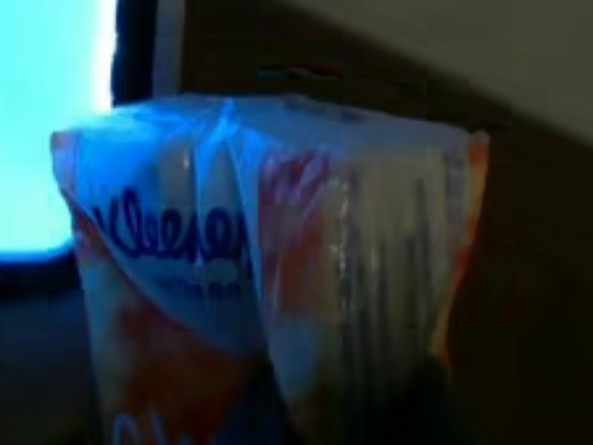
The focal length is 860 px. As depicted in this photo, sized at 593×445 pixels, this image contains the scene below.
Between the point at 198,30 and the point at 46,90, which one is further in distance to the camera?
the point at 198,30

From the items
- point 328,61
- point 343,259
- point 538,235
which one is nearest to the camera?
point 343,259

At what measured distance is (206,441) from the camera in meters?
0.099

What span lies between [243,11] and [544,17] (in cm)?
9.7

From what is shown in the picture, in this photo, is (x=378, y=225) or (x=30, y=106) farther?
(x=30, y=106)

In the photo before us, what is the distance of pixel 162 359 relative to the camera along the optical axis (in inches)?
3.93

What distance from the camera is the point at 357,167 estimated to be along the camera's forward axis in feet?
0.260

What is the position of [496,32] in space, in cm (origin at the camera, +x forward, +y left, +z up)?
(27.7, -6.7, 6.3)

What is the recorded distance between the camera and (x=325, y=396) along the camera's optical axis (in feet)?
0.271

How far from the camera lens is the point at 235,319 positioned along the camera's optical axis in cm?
9.3

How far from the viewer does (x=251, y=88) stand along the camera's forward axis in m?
0.249

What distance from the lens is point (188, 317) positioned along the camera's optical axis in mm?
96

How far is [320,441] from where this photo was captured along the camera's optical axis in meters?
0.084

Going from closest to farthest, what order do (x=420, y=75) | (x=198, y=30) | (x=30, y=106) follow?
(x=30, y=106) < (x=198, y=30) < (x=420, y=75)

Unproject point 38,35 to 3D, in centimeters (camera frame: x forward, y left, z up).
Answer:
(11.7, 3.5, 2.6)

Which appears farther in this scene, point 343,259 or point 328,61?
point 328,61

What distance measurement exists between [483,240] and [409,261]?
0.729 ft

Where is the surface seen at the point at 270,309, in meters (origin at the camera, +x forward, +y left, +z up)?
(0.084, 0.002, -0.008)

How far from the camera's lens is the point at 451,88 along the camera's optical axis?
31.2cm

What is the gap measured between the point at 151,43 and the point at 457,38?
17.6 centimetres

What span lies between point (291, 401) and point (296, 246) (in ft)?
0.049

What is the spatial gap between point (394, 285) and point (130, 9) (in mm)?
65

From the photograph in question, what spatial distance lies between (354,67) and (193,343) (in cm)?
19.7
